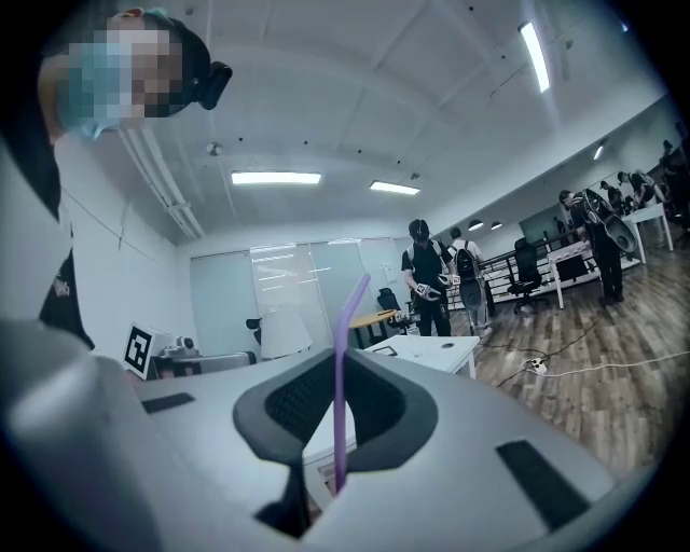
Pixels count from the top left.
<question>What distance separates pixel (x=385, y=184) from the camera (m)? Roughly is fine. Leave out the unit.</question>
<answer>2.7</answer>
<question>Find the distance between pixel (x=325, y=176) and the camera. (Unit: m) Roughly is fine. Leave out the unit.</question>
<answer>3.1</answer>
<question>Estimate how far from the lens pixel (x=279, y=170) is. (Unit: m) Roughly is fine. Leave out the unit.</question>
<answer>1.8</answer>
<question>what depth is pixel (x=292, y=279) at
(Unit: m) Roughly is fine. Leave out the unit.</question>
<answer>2.8</answer>
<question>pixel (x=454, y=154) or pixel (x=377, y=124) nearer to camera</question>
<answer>pixel (x=377, y=124)</answer>
